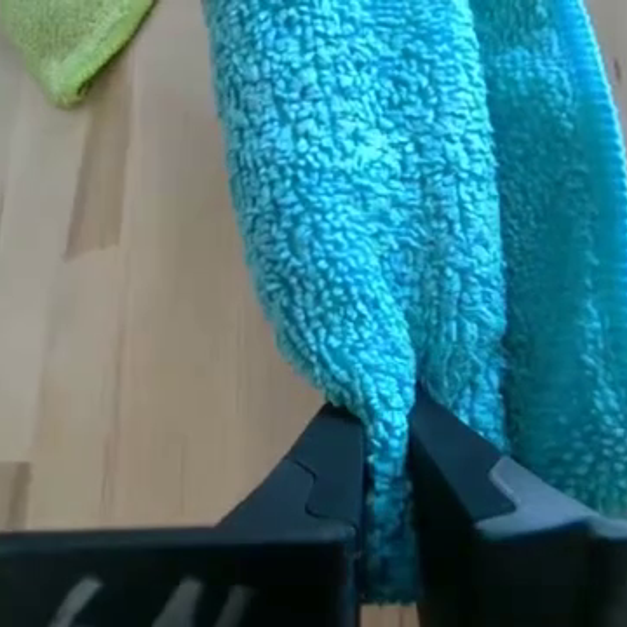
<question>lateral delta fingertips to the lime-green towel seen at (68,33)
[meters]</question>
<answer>left: 0.095</answer>
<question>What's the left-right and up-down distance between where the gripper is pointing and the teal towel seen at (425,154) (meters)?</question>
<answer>right: 0.009, up: 0.047</answer>
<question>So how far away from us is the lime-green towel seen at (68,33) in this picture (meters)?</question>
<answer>0.187</answer>
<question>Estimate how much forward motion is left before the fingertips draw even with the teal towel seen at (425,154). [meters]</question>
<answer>0.014</answer>
